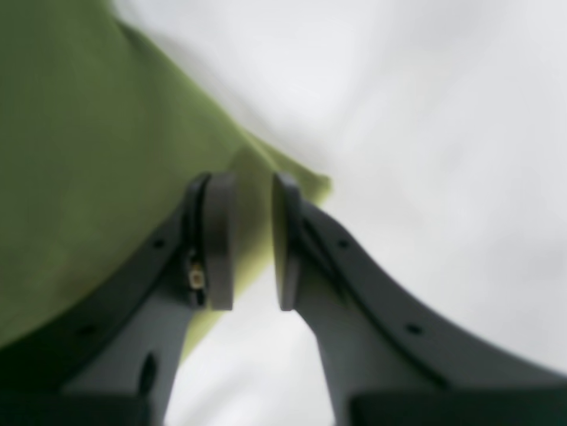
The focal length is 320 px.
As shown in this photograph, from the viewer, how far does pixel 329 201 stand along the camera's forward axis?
16.3 centimetres

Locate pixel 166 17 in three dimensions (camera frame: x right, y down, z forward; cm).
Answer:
(-6.8, -11.3, 18.2)

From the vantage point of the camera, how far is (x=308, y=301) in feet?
0.300

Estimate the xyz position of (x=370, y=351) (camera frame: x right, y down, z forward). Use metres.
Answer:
(0.016, 0.026, 0.062)

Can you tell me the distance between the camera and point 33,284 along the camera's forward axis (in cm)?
14.1

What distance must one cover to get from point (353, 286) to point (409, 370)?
0.064ft

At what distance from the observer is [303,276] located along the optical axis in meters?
0.091

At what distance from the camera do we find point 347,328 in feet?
0.229

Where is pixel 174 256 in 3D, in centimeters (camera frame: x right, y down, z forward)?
(-2.7, 1.1, 7.8)

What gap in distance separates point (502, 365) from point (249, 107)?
15.3 cm

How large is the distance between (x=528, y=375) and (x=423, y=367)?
15mm

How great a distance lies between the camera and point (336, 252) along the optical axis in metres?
0.079

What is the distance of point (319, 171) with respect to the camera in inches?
6.52

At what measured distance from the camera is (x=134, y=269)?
0.072 meters

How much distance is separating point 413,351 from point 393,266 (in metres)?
0.110

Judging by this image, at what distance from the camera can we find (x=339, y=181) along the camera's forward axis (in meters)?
0.164
